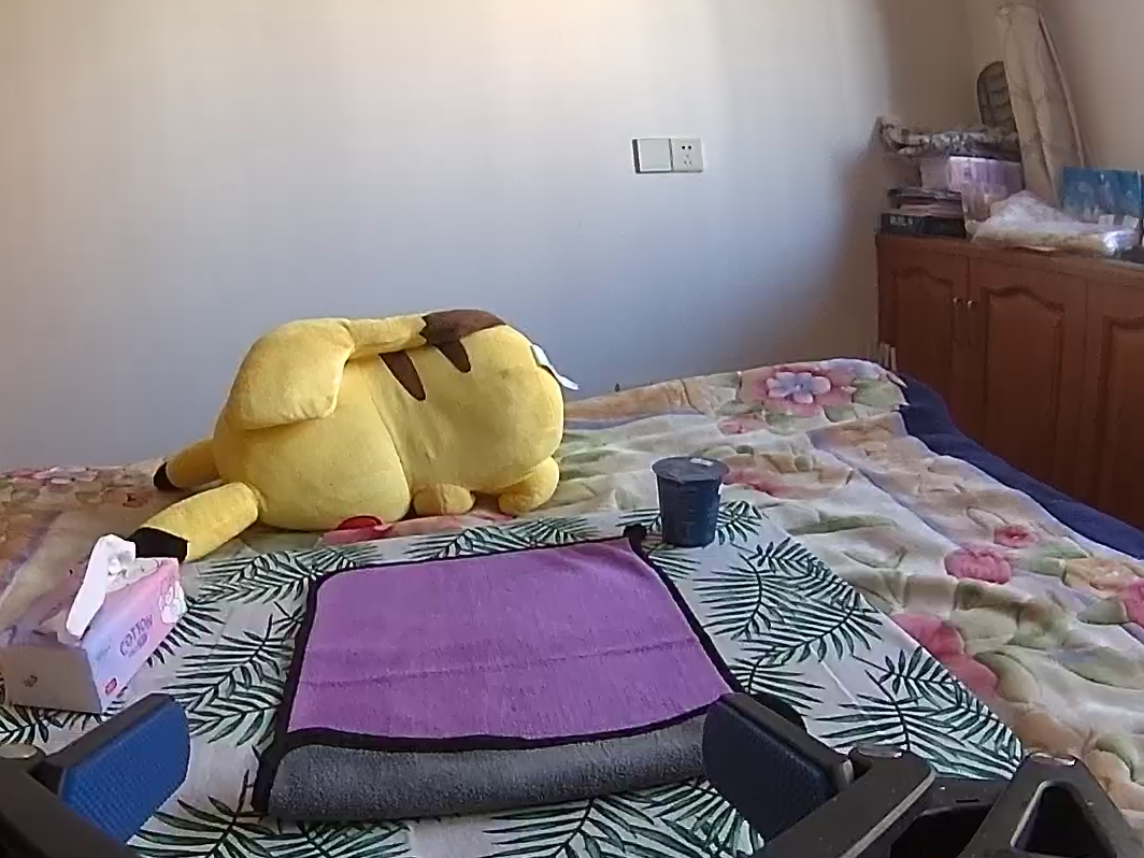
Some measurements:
If the tissue box at 90,643 were picked up and set down at the yellow plush toy, which way would it have moved across the image: left or right?
A: right
B: left
A
If the robot picked up the tissue box at 90,643, which horizontal direction would it need to carry it to reach the purple towel at 499,643?
A: right
B: left
A
As seen in the frame, should the yellow plush toy be carried up or down to reach the tissue box at 90,643?
A: up
B: down
B
Do you think the yellow plush toy is too wide for the gripper fingers if they open to 0.1 m?
A: Yes
B: No
A
Against the leaf-print cloth at 800,621, is the tissue box at 90,643 positioned right or left in this shot?
A: right
B: left
B
quick depth q: does the leaf-print cloth at 800,621 need to go farther from the cam or closer to the cam to get to the yellow plush toy?
A: closer
B: farther
B
